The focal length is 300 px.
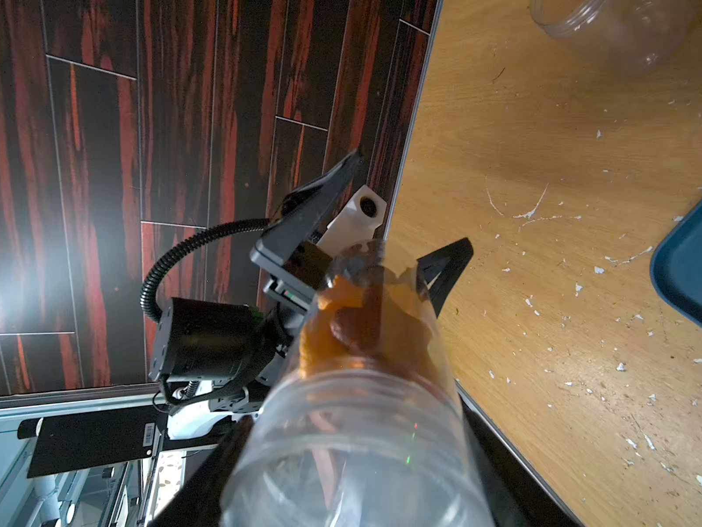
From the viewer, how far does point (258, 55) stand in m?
0.543

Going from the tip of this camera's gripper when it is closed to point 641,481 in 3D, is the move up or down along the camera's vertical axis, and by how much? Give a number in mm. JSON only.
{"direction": "down", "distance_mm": 129}

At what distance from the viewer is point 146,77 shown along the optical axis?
500 mm

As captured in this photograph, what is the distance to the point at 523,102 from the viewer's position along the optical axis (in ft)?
1.248

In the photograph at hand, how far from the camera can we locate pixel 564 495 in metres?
0.313

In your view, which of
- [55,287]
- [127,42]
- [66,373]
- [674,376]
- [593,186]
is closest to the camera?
[674,376]

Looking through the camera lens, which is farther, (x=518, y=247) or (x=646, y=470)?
(x=518, y=247)

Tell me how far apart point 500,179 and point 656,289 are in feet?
0.693

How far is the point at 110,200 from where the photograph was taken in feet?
1.775

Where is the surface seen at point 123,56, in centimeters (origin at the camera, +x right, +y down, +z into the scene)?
(-37.4, -31.7, 48.2)

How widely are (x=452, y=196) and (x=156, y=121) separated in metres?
0.535

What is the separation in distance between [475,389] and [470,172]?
0.303 meters

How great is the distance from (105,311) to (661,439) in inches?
33.14

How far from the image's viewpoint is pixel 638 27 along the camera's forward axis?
0.234 meters

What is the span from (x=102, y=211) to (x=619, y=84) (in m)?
0.770

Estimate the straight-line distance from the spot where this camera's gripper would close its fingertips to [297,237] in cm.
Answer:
10.4

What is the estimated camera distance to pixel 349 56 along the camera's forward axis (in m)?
0.593

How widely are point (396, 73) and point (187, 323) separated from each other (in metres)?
0.643

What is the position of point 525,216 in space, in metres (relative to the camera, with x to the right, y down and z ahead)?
(0.220, -0.056, 0.371)

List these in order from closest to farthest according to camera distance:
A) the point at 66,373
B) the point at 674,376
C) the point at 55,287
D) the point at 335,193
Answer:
the point at 335,193 < the point at 674,376 < the point at 55,287 < the point at 66,373

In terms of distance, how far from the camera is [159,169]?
21.69 inches

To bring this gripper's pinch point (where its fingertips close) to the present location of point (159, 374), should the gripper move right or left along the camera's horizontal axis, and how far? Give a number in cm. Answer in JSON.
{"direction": "left", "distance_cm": 13.2}

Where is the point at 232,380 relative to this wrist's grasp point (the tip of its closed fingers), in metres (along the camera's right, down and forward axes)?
(-0.092, 0.034, 0.132)

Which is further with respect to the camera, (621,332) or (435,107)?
(435,107)

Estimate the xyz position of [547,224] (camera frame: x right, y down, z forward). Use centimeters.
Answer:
(23.0, -4.3, 34.4)

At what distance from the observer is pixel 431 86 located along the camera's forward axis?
0.555 meters

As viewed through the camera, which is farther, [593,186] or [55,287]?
[55,287]
